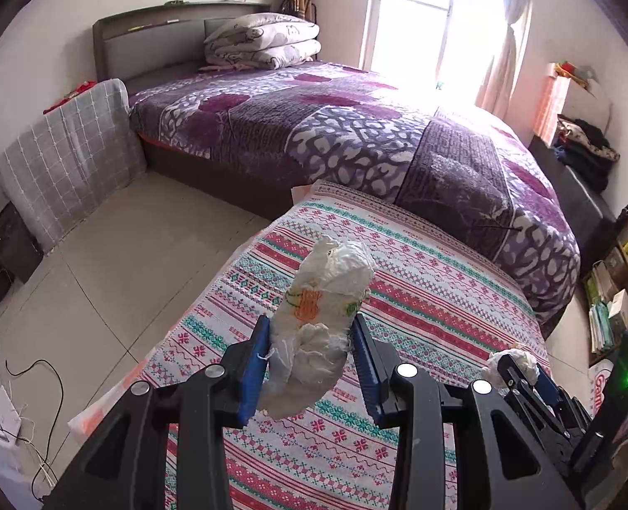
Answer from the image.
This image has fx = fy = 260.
How far from the camera would you say pixel (357, 56) is? Tell me briefly. Answer: 189.6 cm or so.
At what distance from the camera does pixel (160, 362) appear? Tell me briefly. Answer: Depth: 26.1 cm.
Find which of pixel (284, 172) and pixel (243, 241) lies farther from the camera. Answer in a sentence. Answer: Pixel (243, 241) is the farther one.
Give me the depth of pixel (234, 330). Tell me briefly. Answer: Close to 30.7 cm.
Does pixel (338, 255) sit beyond the 9 cm mark from the camera? Answer: Yes
What depth would a depth sensor at the camera report for pixel (173, 139)? Tell me briefly. Answer: 74.1 cm, roughly.
